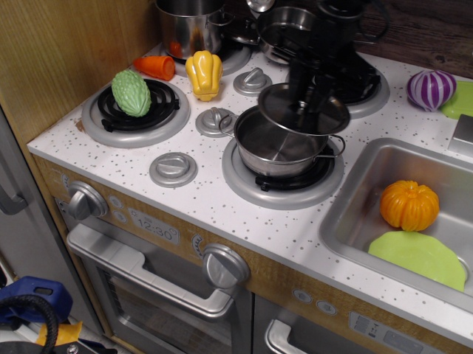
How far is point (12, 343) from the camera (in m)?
0.27
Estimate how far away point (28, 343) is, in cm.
26.9
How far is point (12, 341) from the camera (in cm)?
27.0
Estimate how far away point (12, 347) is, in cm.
26.8
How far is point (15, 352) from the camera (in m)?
0.27
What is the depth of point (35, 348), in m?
0.27
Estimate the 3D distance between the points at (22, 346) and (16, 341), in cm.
0.6
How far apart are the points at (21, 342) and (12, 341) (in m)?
0.006
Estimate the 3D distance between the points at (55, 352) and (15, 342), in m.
0.03
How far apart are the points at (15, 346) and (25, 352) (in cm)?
0.7
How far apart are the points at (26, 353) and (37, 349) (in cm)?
0.6
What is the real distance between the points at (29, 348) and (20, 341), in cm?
0.8
